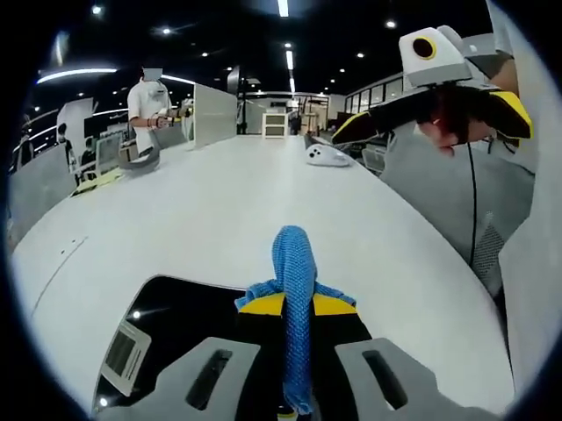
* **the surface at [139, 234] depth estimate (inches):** 7
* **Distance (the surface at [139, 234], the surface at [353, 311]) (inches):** 10
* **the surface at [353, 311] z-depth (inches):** 3
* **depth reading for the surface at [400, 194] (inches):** 15
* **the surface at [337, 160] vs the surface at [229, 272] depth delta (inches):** 15
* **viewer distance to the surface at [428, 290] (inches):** 5
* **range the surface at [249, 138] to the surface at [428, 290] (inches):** 54
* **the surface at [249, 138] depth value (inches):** 50
